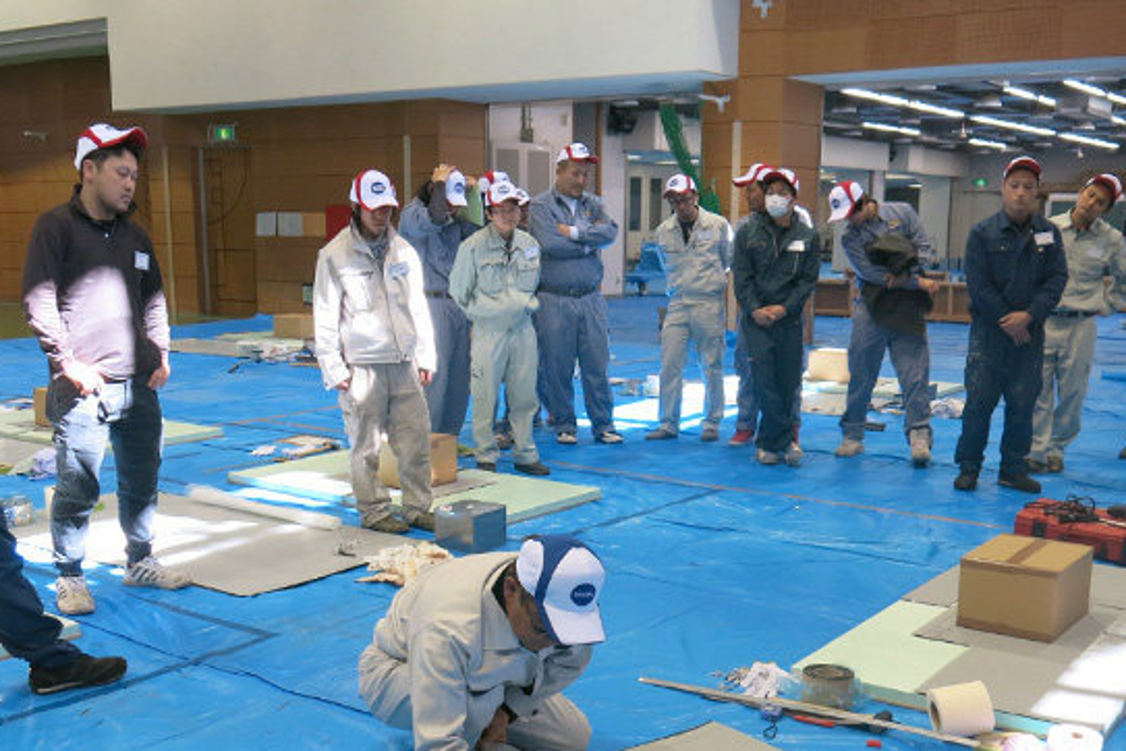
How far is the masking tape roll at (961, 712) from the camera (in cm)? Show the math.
Opposite edges: (928, 709), (994, 709)
Real size ≈ 18.9 cm
Size in pixels = 994 − 928 = 66 px
Focal length ≈ 1210 px
Depth = focal length × real size / size in pixels = 1210 × 18.9 / 66 = 346.5 cm
